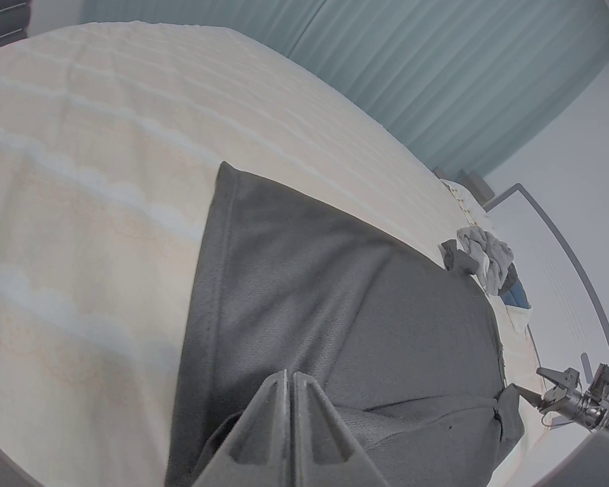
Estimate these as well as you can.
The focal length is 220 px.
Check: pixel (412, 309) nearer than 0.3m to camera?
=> yes
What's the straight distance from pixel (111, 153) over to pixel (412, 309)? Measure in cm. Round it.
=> The actual distance between pixel (111, 153) and pixel (412, 309) is close to 30cm.
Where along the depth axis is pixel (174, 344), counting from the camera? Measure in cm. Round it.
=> Pixel (174, 344) has a depth from the camera of 9cm.
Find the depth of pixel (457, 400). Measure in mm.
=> The depth of pixel (457, 400) is 172mm.
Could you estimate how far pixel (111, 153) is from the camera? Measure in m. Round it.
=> The estimated depth of pixel (111, 153) from the camera is 0.12m.
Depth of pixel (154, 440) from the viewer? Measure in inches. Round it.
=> Pixel (154, 440) is at a depth of 2in.
